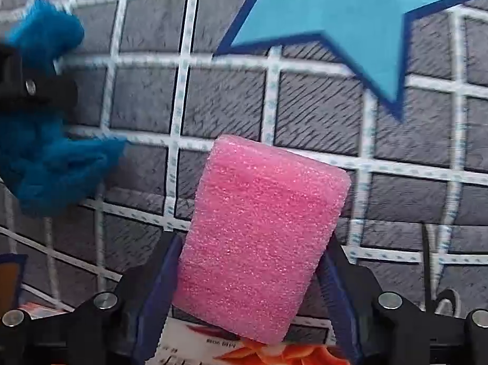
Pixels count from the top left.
Operator: Am I right that the pink foam sponge located at (x=266, y=204) is wider than 0.074 m?
Robot: No
Operator: How much distance lies between the pink foam sponge located at (x=266, y=204) and the blue cloth located at (x=50, y=171), point to point?
Robot: 0.095 m
Operator: Checking: how far is the pink foam sponge located at (x=266, y=204) from my camera right now?
Robot: 0.102 m
Operator: Please report the distance between the lens and the blue cloth located at (x=50, y=171).
Robot: 0.123 m
